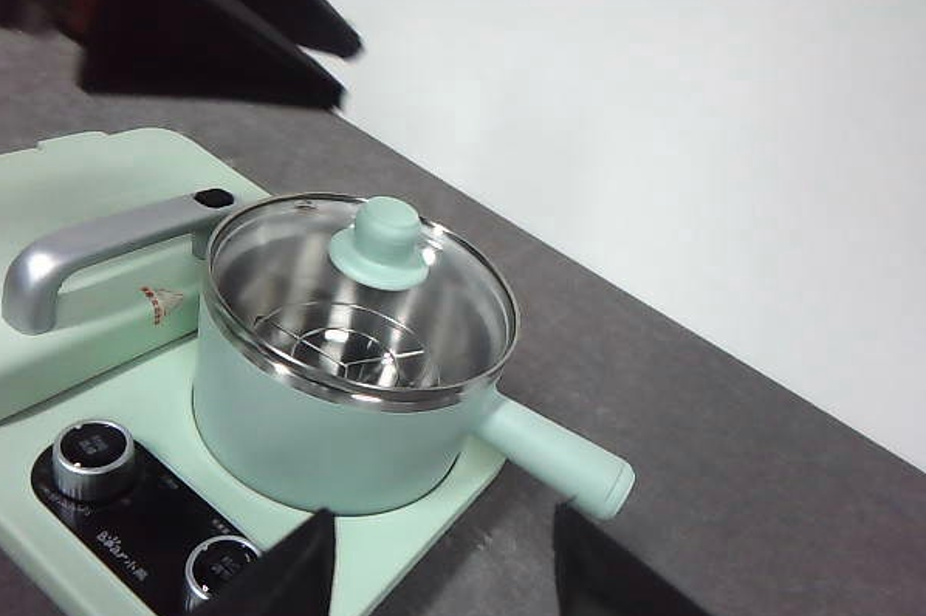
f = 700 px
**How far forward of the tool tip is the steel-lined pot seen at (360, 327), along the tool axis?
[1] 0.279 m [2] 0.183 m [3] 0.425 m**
1

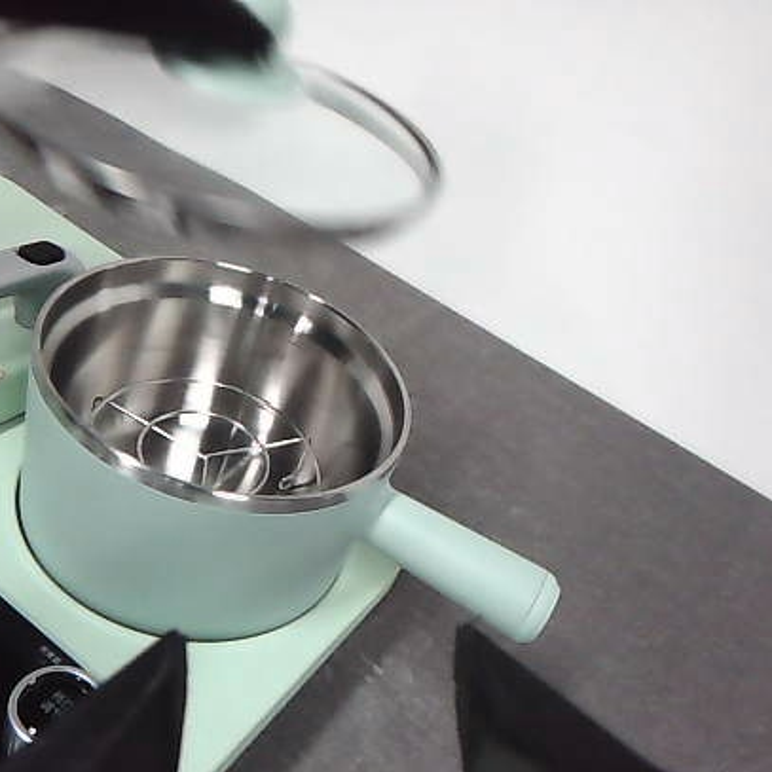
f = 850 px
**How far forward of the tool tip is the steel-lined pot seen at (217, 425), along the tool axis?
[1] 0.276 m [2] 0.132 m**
1

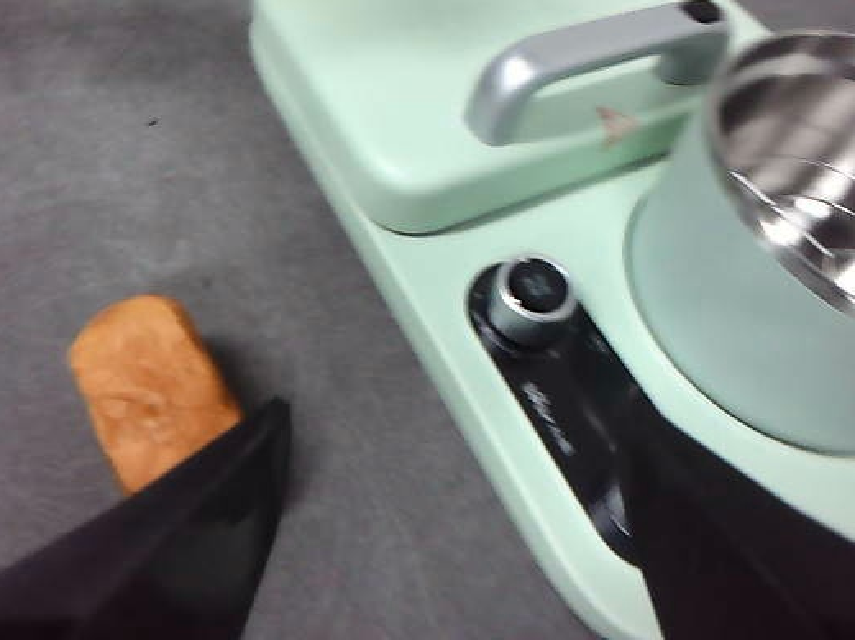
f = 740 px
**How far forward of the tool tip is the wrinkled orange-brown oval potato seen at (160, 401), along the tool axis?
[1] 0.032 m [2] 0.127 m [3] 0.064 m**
2

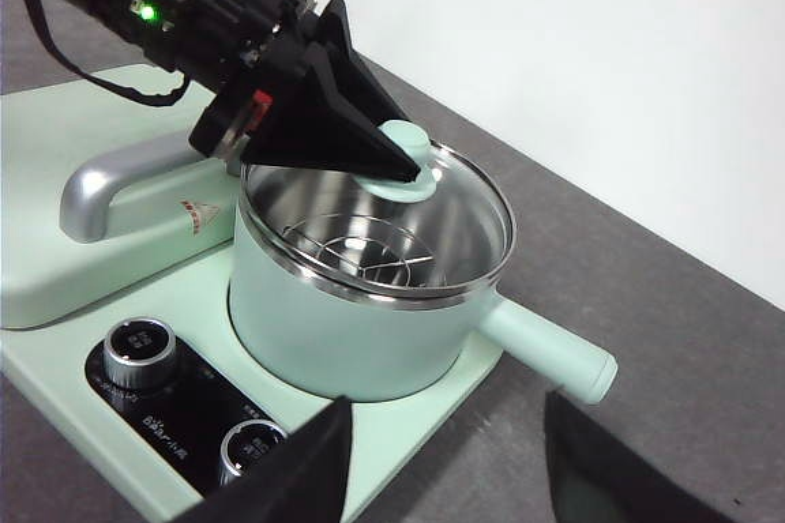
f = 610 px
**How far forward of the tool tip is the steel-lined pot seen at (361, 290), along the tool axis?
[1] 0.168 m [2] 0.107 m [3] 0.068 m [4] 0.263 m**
1

